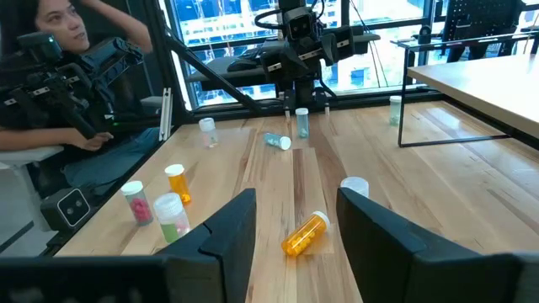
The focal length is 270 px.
**If the camera were centred on the white cap at pixel [133, 188] and should pan to centre the orange bottle at pixel [306, 235], which pan direction would be an error, left or right?**
left

**Between the orange bottle at pixel [306, 235] and the white cap at pixel [133, 188], which has the larger pixel column number, counting from the image's left edge: the white cap at pixel [133, 188] or the orange bottle at pixel [306, 235]?**
the orange bottle

